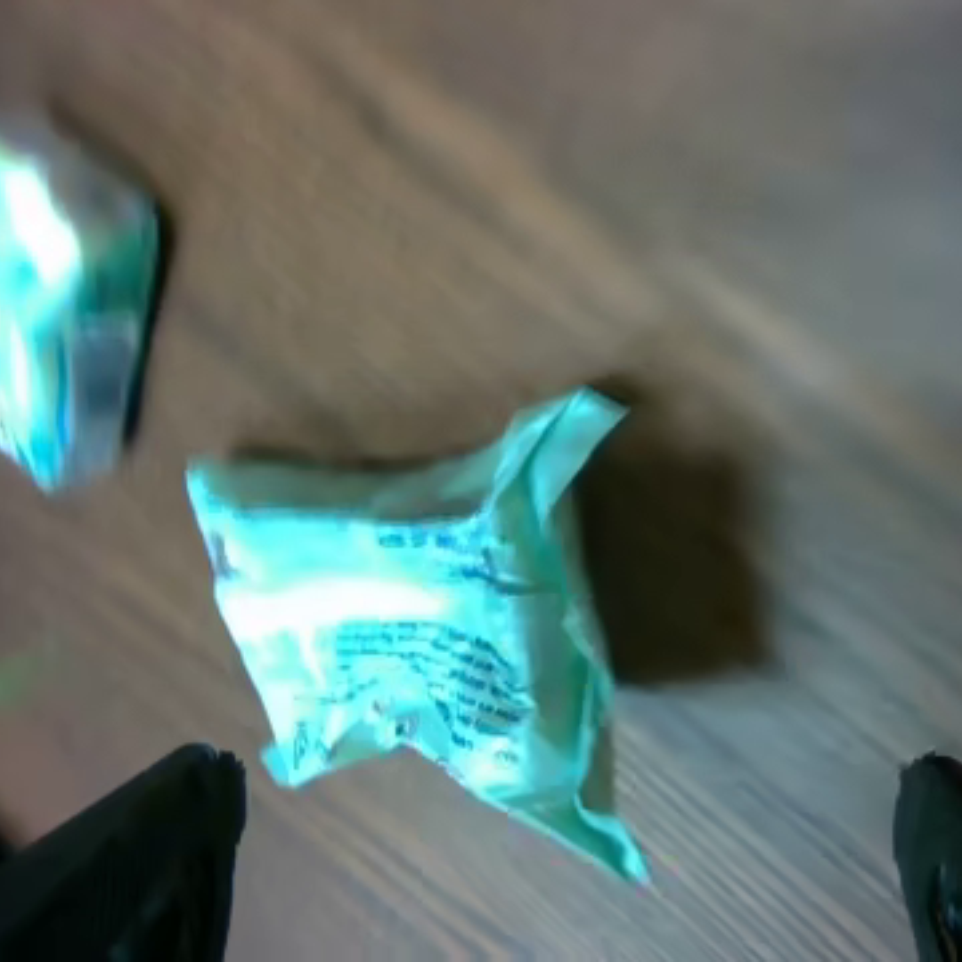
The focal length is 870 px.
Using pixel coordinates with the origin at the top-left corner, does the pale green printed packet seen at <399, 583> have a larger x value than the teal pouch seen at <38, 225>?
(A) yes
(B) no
(A)
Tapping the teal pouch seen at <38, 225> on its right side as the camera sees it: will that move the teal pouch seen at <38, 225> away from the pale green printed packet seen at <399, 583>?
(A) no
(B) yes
(B)
